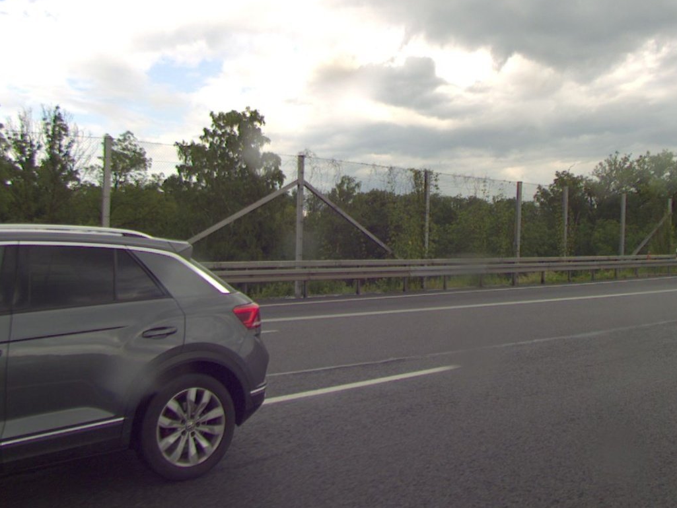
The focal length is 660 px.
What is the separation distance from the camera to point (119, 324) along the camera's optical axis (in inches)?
150

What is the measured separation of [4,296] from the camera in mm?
3490

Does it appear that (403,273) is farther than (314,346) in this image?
Yes

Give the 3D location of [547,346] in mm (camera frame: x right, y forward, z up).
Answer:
(2896, 9130, -1237)

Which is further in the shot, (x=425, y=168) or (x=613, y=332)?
(x=425, y=168)

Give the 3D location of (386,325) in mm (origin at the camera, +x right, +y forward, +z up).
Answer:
(833, 11348, -1186)

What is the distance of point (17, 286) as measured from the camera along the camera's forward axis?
3.58m

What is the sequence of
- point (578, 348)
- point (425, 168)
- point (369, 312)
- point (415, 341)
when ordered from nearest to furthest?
point (578, 348) → point (415, 341) → point (369, 312) → point (425, 168)

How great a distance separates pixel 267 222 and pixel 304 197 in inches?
1408

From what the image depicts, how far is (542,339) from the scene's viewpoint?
9.95 meters

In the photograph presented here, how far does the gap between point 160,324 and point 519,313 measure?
35.0 ft

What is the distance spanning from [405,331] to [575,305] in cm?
622

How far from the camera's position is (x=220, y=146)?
54.9 metres

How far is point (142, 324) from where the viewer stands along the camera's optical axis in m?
3.92

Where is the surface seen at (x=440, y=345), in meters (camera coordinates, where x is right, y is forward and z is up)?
(1.44, 9.22, -1.24)

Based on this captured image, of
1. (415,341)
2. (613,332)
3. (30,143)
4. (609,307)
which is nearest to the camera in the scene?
(415,341)

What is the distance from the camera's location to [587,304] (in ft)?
50.4

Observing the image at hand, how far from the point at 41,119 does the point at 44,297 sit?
2701 inches

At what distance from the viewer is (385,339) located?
9916 millimetres

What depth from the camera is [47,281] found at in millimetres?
3741

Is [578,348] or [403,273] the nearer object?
[578,348]

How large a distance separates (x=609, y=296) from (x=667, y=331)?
6.85 metres

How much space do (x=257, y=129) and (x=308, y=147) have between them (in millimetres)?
34590
